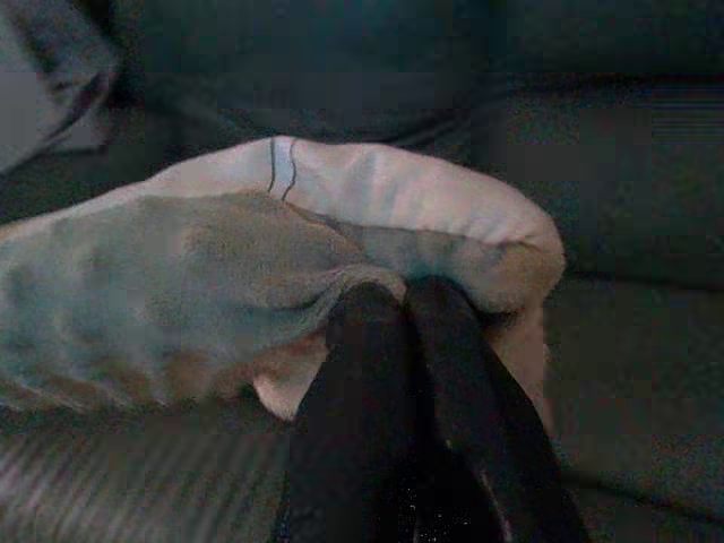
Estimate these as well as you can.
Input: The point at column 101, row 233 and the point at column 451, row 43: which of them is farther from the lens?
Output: The farther one is the point at column 451, row 43.
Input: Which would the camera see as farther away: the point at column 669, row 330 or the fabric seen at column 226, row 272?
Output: Probably the point at column 669, row 330.
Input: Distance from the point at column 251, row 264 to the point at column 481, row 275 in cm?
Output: My estimate is 5 centimetres.
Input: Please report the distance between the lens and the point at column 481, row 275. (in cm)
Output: It's about 9 centimetres away.
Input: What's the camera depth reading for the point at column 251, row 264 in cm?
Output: Somewhere near 10 centimetres.
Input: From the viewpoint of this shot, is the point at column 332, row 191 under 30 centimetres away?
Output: Yep
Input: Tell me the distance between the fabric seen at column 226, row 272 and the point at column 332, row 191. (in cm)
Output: About 3 centimetres, straight-line.
